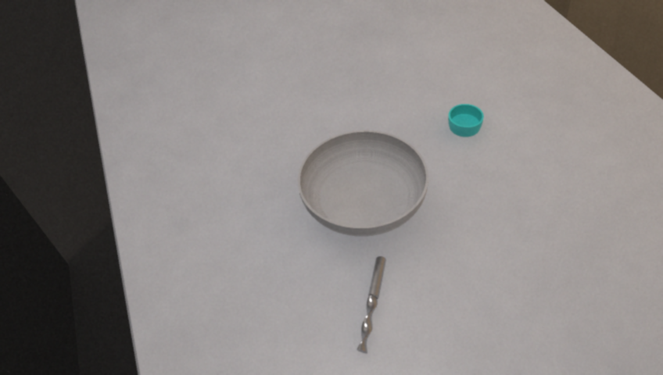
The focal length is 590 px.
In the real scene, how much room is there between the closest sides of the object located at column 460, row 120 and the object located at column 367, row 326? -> 0.160m
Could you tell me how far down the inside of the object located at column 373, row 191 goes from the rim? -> 0.026m
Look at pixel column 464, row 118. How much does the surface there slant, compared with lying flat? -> 1°
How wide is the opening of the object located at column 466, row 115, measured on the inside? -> 0.030m
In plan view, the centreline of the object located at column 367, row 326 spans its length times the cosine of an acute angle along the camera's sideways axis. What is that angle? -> 77°
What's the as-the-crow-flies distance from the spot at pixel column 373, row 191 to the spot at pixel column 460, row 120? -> 0.127m
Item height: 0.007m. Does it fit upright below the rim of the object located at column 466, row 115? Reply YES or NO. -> YES
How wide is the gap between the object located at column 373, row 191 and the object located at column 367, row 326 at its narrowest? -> 0.017m
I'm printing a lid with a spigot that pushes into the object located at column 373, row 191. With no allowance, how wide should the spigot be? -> 0.107m
